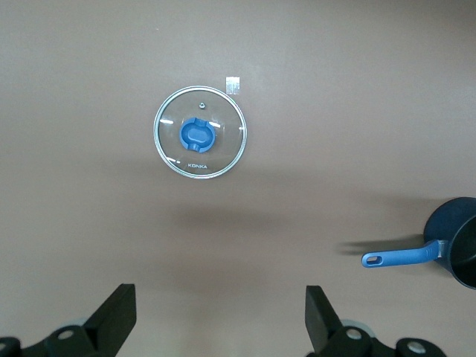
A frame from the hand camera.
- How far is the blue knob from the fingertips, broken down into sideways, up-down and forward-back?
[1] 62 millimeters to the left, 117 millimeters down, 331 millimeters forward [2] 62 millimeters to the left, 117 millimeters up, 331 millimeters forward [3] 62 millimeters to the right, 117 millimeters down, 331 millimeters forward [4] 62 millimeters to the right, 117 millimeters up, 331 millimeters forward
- [2] 62 millimeters to the left, 117 millimeters up, 331 millimeters forward
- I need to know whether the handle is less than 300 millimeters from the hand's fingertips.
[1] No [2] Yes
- [1] No
